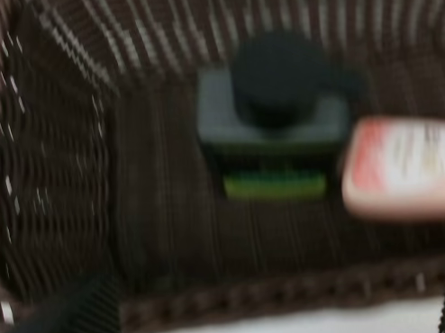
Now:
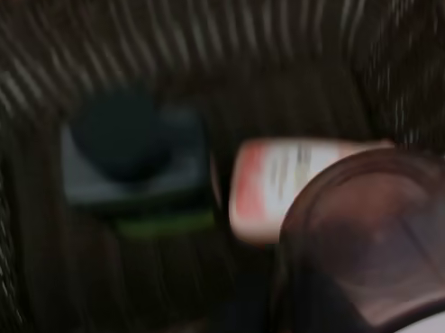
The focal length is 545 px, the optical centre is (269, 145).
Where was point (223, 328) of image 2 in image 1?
on the gripper
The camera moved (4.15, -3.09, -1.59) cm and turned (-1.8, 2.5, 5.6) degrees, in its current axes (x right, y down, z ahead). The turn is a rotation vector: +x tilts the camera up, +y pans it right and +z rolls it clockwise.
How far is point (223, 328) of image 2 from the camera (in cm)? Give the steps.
Match in image 1: it moves with the camera, so can't triangulate
Depth ~ 9.0 cm
